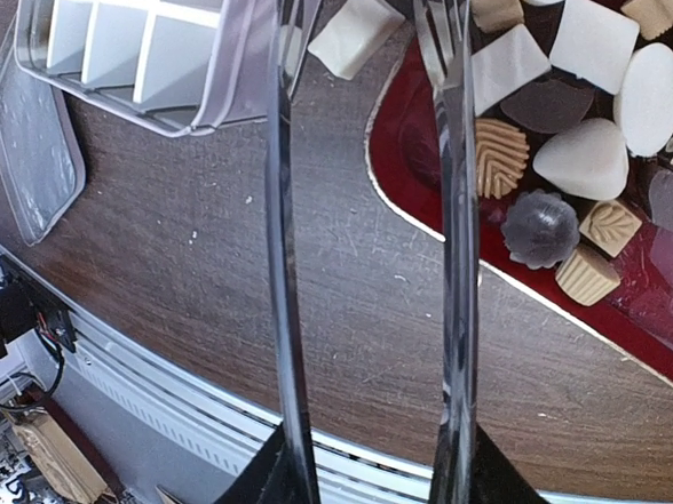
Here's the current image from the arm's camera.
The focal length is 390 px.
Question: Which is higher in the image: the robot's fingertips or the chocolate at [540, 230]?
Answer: the chocolate at [540, 230]

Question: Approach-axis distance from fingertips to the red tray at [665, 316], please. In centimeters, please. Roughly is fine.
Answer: about 5 centimeters

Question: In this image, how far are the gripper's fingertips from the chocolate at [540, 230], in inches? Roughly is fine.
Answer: about 3 inches

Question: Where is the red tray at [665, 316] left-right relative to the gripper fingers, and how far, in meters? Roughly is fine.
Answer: 0.13 meters right

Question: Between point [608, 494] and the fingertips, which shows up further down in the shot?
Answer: point [608, 494]

